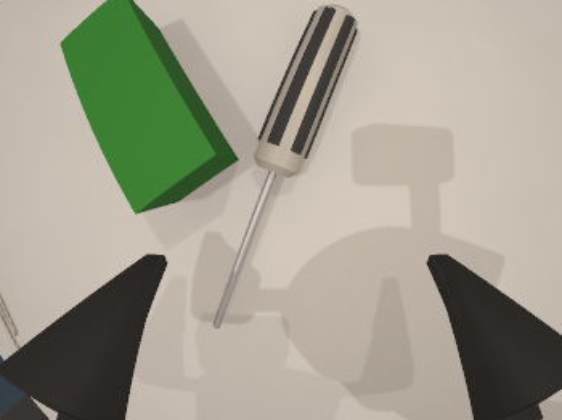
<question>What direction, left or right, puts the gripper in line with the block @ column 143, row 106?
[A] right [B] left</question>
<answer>B</answer>
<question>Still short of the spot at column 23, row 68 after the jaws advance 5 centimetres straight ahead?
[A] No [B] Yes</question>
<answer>B</answer>
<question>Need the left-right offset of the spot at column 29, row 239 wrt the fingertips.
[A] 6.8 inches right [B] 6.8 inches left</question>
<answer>B</answer>
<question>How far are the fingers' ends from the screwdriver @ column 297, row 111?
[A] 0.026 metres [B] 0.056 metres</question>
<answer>B</answer>
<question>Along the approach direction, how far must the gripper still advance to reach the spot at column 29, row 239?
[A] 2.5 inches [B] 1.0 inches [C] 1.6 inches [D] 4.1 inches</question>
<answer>B</answer>
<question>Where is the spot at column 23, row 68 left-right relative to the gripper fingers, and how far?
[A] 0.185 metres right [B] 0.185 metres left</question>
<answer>B</answer>
